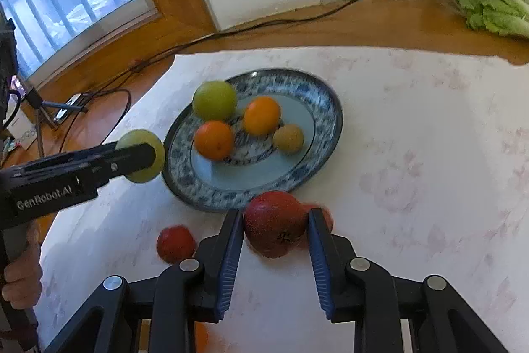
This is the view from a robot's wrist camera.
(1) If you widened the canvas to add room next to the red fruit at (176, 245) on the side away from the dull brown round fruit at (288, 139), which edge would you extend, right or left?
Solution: left
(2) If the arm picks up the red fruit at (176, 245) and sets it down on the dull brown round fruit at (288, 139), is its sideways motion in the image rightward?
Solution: yes
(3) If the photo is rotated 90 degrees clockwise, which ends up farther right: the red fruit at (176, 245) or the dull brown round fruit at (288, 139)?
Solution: the dull brown round fruit
